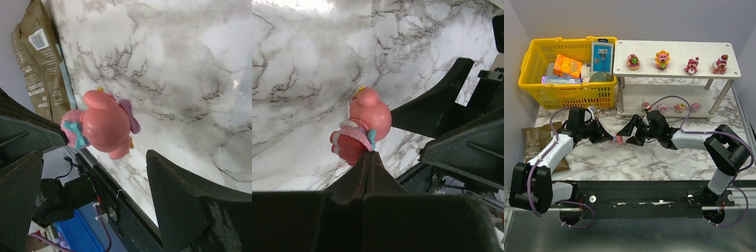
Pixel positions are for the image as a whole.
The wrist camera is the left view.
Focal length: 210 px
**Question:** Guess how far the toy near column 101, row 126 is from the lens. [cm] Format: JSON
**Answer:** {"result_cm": 15.1}

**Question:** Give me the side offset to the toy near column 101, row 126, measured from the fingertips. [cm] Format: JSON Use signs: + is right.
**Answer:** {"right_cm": 0.5}

